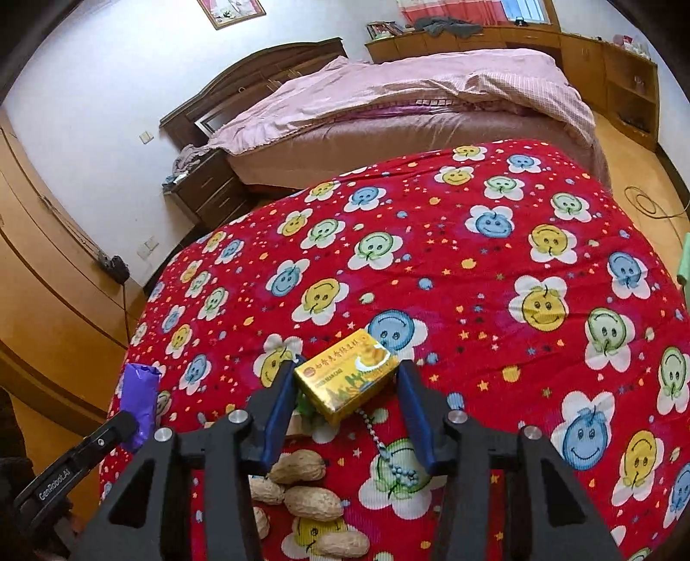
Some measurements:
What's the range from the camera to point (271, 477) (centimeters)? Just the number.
10.7
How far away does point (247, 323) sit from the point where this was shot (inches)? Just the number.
7.6
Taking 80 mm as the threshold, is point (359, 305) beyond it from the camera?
yes
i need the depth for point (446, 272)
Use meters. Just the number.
0.153
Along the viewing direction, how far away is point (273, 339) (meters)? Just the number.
0.173
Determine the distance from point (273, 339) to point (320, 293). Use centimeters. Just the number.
4.5
